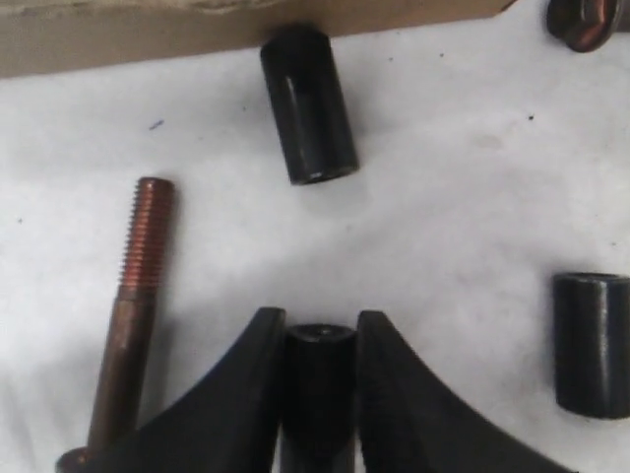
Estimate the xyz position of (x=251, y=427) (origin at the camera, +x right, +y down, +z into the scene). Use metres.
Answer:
(-0.009, 0.030, 0.070)

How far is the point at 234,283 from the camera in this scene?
12.1 centimetres

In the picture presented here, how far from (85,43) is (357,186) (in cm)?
7.1

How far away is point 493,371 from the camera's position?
0.418 feet

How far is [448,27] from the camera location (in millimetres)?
129

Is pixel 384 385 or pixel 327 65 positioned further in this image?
pixel 327 65

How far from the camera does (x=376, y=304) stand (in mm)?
125

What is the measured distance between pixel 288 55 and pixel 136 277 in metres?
0.061

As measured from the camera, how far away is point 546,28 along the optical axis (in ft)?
0.432

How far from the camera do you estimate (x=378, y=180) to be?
126 millimetres

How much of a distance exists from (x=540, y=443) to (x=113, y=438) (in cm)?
10.6

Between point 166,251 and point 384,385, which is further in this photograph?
point 166,251

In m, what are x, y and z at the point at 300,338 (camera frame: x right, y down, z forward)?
(-0.003, 0.027, 0.107)

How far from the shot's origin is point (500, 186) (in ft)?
0.423

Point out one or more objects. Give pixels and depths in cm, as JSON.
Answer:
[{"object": "copper bolt", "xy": [133, 314], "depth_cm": 11.2}, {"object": "black sleeve", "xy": [321, 394], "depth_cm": 10.5}]

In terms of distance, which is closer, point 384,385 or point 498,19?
point 384,385

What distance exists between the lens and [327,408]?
0.105 metres

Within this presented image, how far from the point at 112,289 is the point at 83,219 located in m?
0.018
